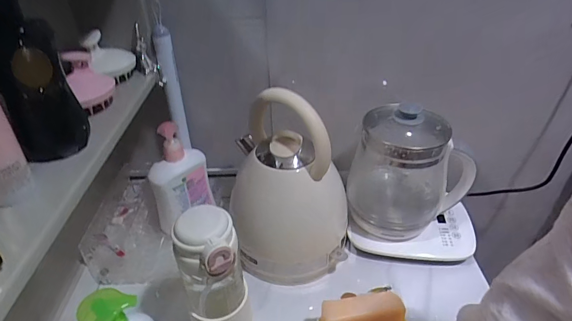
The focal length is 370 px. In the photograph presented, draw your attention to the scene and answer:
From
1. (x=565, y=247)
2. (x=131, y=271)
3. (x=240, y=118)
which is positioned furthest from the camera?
(x=240, y=118)

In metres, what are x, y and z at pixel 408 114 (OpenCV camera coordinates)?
(0.175, -0.065, 0.532)

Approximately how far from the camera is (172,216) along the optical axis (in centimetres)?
60.3

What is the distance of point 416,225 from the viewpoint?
0.578m

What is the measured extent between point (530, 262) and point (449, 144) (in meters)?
0.288

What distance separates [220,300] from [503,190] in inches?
22.87

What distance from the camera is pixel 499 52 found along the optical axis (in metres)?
0.564

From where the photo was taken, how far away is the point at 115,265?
0.578 metres

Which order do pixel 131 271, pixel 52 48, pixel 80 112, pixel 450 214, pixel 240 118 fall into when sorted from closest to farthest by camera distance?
pixel 52 48 → pixel 80 112 → pixel 131 271 → pixel 450 214 → pixel 240 118

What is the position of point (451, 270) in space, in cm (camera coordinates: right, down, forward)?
(26.5, 17.7, 59.8)

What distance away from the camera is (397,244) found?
1.982ft

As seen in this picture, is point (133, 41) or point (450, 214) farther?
point (450, 214)

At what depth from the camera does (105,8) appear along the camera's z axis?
49.8cm

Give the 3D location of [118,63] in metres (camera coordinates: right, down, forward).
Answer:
(-0.232, -0.134, 0.517)

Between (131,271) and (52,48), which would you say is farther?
(131,271)

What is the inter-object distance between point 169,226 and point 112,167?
163 millimetres

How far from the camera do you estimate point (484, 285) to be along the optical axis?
0.606 metres

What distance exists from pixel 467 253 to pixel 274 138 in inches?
13.97

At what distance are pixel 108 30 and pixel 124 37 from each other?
0.071ft

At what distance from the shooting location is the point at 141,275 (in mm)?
580

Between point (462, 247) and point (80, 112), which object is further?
point (462, 247)

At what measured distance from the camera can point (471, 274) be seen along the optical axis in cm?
60.0

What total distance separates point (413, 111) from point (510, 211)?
18.58 inches
